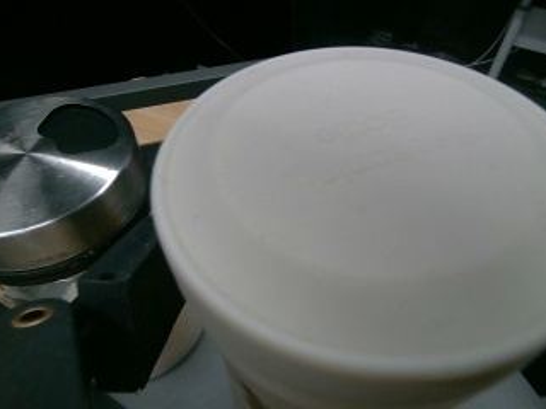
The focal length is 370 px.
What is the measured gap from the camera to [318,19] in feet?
5.920

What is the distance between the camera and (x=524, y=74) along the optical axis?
5.632 ft

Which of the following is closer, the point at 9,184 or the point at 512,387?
the point at 9,184

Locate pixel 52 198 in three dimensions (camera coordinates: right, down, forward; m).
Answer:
(-0.066, -0.002, 0.115)

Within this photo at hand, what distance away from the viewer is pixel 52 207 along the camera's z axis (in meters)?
0.112

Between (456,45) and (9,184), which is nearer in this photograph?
(9,184)

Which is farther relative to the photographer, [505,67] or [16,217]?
[505,67]

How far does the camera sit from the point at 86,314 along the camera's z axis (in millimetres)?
77

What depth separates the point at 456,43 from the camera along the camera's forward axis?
1802mm

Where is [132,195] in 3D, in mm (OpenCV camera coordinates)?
(-47, -3, 127)

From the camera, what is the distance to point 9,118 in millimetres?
140

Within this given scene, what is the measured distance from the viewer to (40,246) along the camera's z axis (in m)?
0.110

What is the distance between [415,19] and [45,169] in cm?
212.5

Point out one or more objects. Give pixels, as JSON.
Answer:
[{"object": "white-lidded jar", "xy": [383, 230]}]

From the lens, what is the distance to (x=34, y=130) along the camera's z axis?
135 millimetres

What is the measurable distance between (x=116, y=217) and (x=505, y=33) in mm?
1948

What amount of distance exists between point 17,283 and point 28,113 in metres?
0.066
